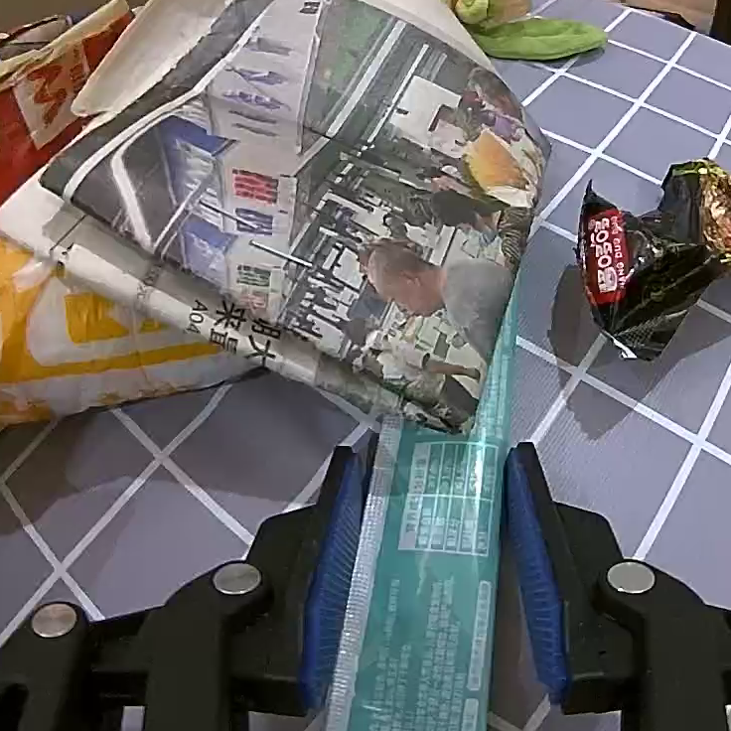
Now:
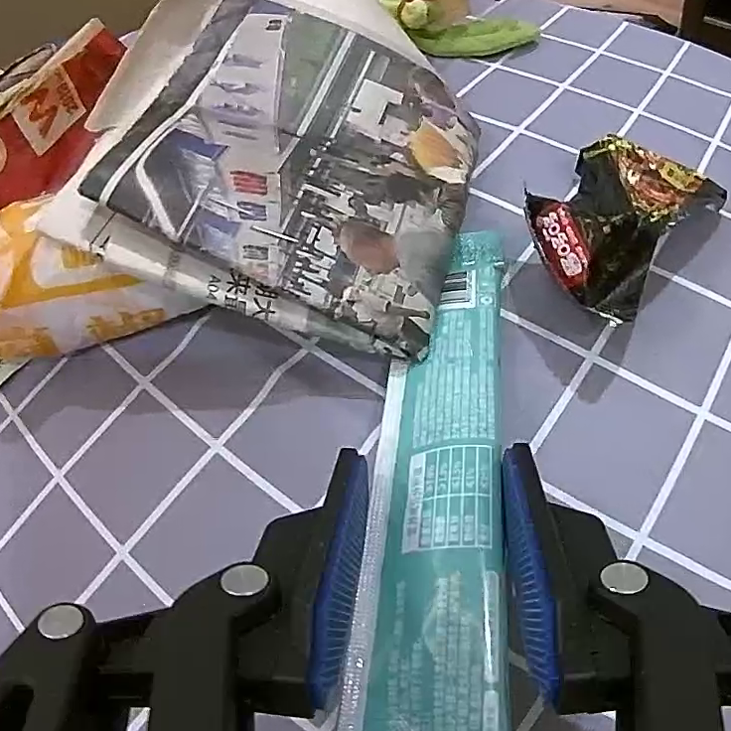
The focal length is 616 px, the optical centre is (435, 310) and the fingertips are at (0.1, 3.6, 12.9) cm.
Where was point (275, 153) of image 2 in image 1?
[295, 153]
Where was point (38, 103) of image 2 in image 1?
[46, 83]
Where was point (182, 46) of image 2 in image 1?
[200, 24]
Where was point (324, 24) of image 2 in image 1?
[371, 11]
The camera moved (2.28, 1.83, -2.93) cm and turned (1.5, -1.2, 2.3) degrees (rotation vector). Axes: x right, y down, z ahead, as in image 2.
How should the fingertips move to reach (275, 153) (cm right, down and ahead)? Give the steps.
Match in image 1: (295, 153)
Lens distortion: too large to triangulate
Estimated depth ≈ 15.6 cm
Right of the camera ≈ -4.3 cm
Down from the camera ≈ -4.2 cm
From the fingertips = (right, down, depth) − fingertips = (-4.3, -4.2, 15.6) − (0.1, 3.6, 12.9) = (-4.4, -7.8, 2.7) cm
Between the fingers? no
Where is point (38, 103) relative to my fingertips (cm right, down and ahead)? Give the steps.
Match in image 1: (46, 83)
Lens distortion: too large to triangulate
Estimated depth ≈ 16.5 cm
Right of the camera ≈ -13.2 cm
Down from the camera ≈ -6.9 cm
From the fingertips = (right, down, depth) − fingertips = (-13.2, -6.9, 16.5) − (0.1, 3.6, 12.9) = (-13.3, -10.5, 3.6) cm
Between the fingers? no
